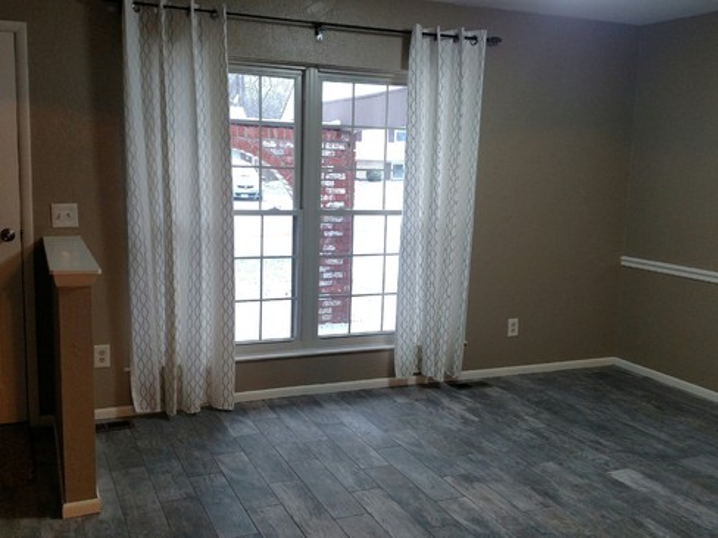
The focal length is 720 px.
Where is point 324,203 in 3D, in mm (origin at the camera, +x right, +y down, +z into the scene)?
(-203, -384, 4216)

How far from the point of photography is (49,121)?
3.49 meters

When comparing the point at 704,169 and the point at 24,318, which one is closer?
the point at 24,318

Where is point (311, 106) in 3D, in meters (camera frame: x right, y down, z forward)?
(-0.27, -0.92, 4.05)

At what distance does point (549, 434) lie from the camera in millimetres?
3777

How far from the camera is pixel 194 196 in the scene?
12.1ft

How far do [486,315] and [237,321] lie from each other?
162 cm

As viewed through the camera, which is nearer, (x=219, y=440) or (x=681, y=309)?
(x=219, y=440)

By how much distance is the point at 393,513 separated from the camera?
286 centimetres

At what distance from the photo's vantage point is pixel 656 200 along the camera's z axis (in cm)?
474

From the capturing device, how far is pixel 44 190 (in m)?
3.53

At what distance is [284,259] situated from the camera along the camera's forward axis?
4186 millimetres

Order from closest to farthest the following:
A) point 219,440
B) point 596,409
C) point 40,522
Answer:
1. point 40,522
2. point 219,440
3. point 596,409

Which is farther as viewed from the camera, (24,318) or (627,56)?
(627,56)

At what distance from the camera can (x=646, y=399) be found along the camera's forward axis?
4.40 m

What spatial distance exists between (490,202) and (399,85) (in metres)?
0.93

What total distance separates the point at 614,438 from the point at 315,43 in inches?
104

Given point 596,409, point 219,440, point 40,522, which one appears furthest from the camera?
point 596,409

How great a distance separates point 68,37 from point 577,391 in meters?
3.52

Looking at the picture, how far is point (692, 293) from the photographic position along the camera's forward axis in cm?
451

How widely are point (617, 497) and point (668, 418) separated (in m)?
1.19

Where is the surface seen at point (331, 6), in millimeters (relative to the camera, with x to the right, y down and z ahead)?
(-151, -1453, 3977)

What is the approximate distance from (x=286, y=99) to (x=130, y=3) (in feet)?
3.16
